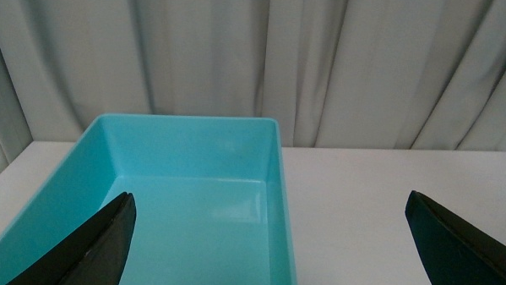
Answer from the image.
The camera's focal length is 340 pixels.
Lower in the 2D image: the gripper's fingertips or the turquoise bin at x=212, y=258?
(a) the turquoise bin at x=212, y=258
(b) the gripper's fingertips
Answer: (a) the turquoise bin at x=212, y=258
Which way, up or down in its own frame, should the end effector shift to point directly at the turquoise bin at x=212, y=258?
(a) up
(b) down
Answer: (b) down
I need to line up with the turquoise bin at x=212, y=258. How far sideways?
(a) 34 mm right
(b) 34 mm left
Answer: (b) 34 mm left
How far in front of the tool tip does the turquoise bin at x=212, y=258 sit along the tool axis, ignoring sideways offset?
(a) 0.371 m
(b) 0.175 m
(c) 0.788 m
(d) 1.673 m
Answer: (b) 0.175 m
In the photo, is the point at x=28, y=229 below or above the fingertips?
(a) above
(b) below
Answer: (b) below
